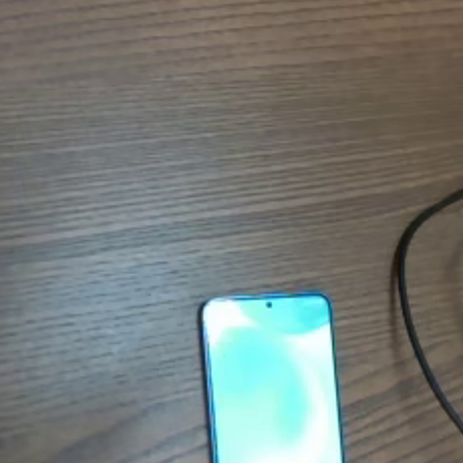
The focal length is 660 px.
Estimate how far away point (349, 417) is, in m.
0.38
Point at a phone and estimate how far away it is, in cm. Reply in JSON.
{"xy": [264, 331], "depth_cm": 35.9}
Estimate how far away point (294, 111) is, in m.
0.38
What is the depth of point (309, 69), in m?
0.39
